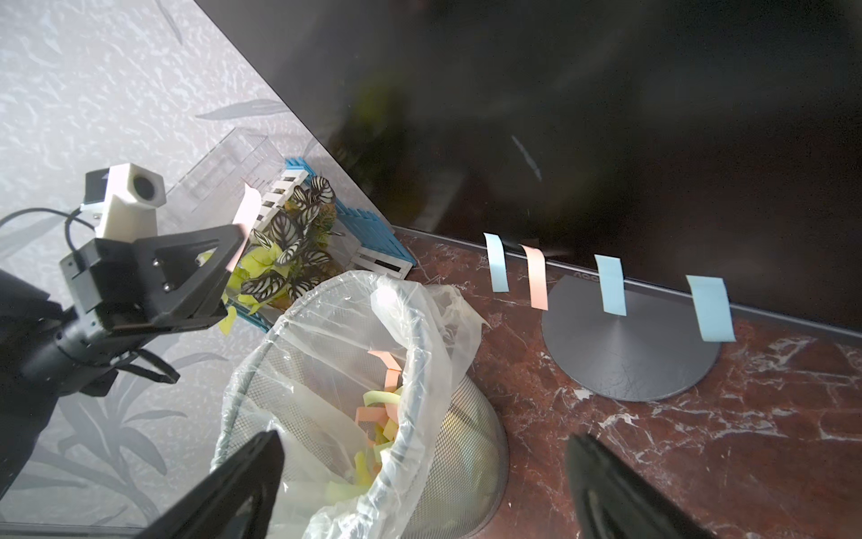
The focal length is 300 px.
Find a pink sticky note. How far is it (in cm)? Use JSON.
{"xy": [534, 255], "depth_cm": 31.2}
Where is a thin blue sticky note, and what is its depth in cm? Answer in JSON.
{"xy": [707, 287], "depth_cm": 21.4}
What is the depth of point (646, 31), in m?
0.122
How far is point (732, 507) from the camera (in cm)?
28.3
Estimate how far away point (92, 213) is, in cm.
25.8
